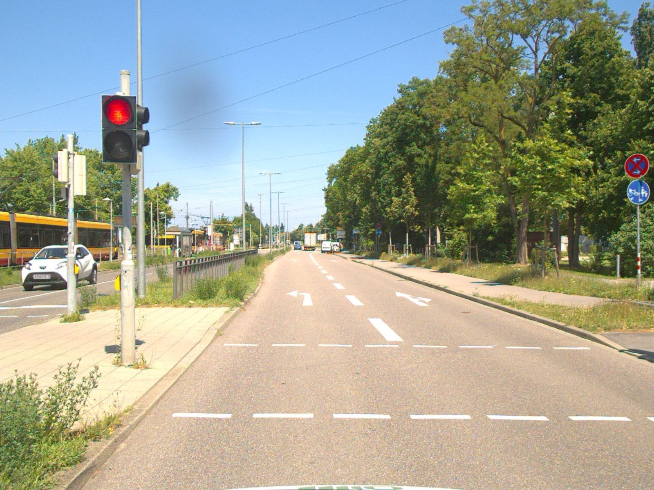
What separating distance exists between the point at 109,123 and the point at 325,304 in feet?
31.9

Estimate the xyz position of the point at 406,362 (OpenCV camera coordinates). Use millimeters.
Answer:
(1016, 1438, 8502)

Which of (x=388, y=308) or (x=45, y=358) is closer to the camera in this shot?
(x=45, y=358)

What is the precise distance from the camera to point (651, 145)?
28.9 meters

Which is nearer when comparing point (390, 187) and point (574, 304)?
point (574, 304)

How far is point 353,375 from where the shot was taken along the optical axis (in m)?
7.63

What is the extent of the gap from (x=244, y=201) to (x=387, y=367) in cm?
3431

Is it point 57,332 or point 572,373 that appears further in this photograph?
point 57,332

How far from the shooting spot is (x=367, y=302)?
17.1m

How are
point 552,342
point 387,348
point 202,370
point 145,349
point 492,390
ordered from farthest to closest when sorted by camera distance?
point 552,342
point 387,348
point 145,349
point 202,370
point 492,390

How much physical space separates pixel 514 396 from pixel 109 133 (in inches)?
201

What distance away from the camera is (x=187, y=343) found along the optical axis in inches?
376

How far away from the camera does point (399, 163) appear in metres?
58.8

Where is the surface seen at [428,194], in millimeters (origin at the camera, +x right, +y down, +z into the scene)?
(6343, -2984, 41358)

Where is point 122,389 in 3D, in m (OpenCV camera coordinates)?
(-2.01, 1.36, 6.45)

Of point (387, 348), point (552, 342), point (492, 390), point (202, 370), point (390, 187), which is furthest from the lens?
point (390, 187)

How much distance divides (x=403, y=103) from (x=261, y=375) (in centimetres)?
5774

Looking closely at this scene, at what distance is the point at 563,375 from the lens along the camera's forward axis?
7818 millimetres

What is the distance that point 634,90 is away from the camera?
102 feet

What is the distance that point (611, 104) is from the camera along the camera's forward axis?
121 feet

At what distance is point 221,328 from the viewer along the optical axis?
10.9 metres

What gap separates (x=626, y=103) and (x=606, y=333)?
3065 cm

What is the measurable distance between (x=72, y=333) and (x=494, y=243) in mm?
35734
